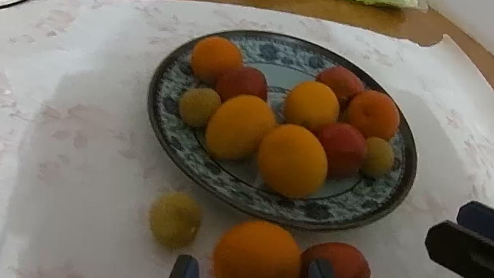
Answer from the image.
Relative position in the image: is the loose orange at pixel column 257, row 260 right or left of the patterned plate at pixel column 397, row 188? left
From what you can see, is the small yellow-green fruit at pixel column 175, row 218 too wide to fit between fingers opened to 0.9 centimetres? Yes.
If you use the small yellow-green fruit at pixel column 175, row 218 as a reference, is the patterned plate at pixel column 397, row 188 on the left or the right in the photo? right
